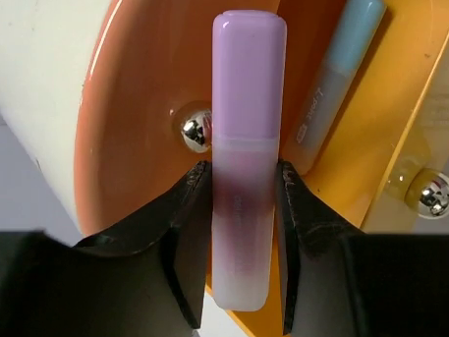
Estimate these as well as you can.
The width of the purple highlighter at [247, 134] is two centimetres.
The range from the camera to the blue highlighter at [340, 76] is twenty-two centimetres.
